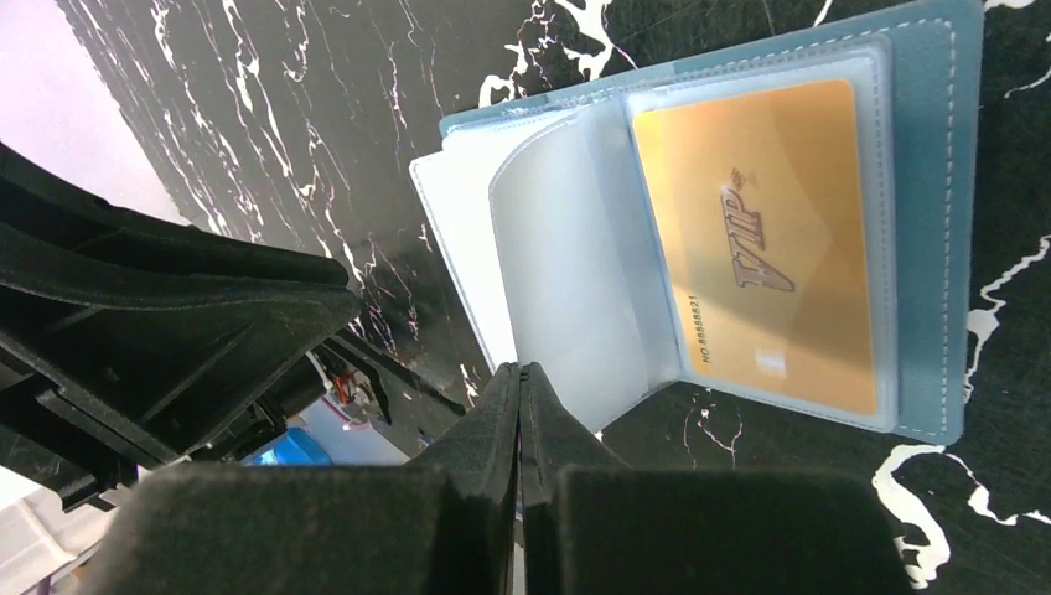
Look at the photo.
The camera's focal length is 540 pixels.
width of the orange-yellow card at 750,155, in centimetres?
5 centimetres

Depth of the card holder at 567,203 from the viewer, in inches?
6 inches

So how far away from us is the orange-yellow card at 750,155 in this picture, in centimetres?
12 centimetres

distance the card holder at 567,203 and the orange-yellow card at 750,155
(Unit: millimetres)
48 millimetres

